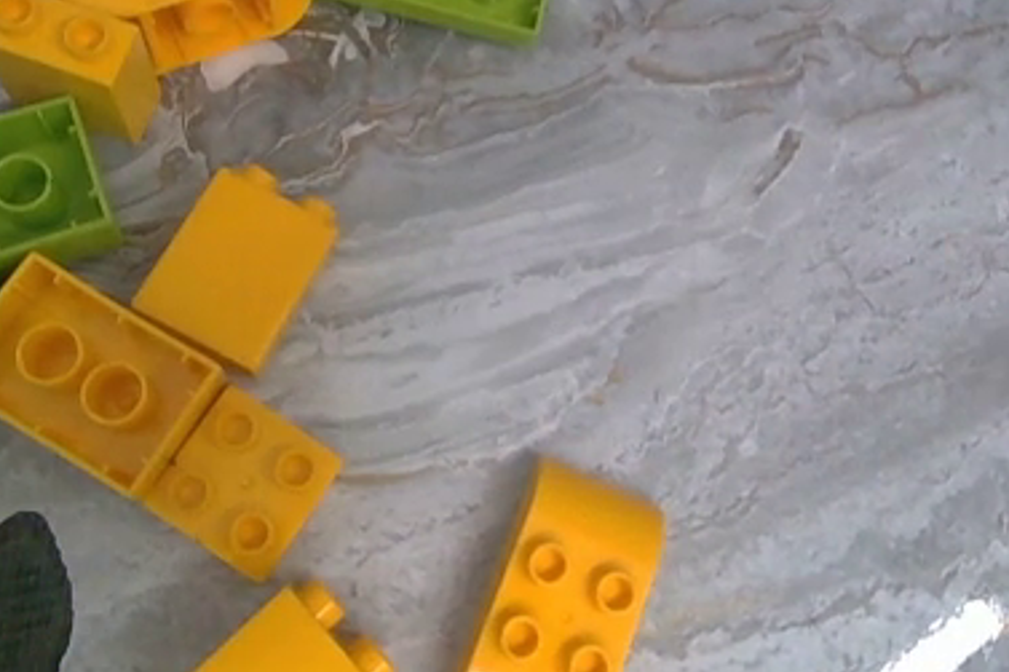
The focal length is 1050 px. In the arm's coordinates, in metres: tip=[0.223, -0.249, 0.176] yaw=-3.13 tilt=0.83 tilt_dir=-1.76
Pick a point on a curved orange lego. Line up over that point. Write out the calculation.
Curved orange lego: pixel (544, 606)
Going straight down, the gripper lands at: (417, 587)
Error right in the picture ~ 0.026 m
Error up in the picture ~ -0.004 m
Picture right, in the arm's axes = (cos(yaw), sin(yaw)) = (cos(-3.13), sin(-3.13)) = (-1.000, -0.012)
Picture up, in the arm's axes = (-sin(yaw), cos(yaw)) = (0.012, -1.000)
Move = error right * picture right + error up * picture up = 0.026 * (-1.000, -0.012) + (-0.004) * (0.012, -1.000) = (-0.026, 0.004) m
Goal = tip + move = (0.223, -0.249) + (-0.026, 0.004) = (0.197, -0.245) m
Distance to move = sqrt((-0.026)**2 + 0.004**2) = 0.026 m
Lined up before the move (within 0.02 m)? 0.026 >= 0.02, so no
